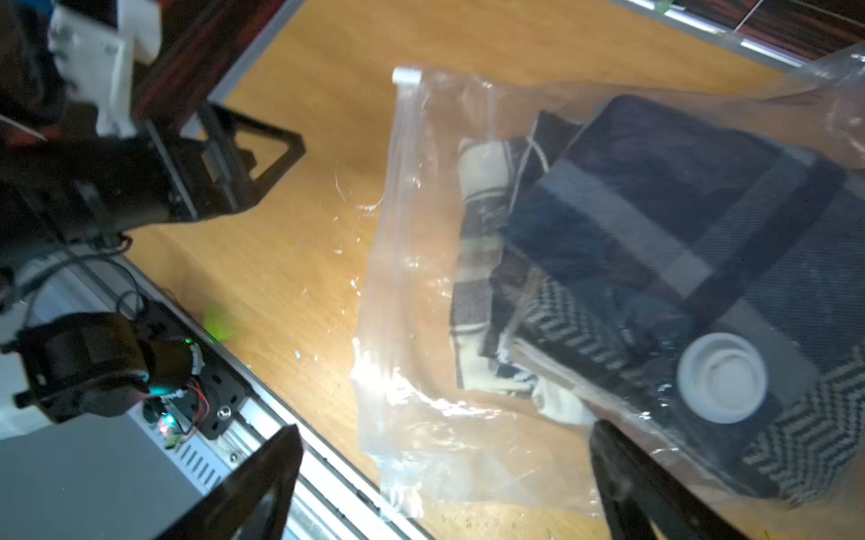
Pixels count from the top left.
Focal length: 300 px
What's the fingertip-to-target distance if the target is the scarf at <655, 196>? Don't use digits.
Twenty-five centimetres.
If the end effector travels 10 centimetres straight along where it's pointed, does it stop short of the round white valve disc at <722, 383>?
No.
The round white valve disc at <722, 383> is on the left or the right of the end effector?
Right.
In which direction and by how much should the end effector translate sideways to align with the vacuum bag at <412, 261>? Don't use digits.
Three centimetres to the left.
